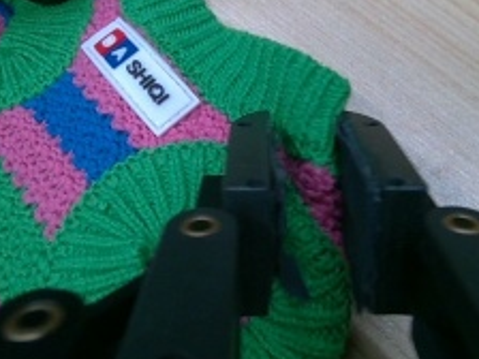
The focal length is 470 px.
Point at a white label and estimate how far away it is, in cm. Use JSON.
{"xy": [127, 60], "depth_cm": 11.3}
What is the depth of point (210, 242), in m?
0.06
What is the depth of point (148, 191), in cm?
9.3
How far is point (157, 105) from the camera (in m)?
0.10
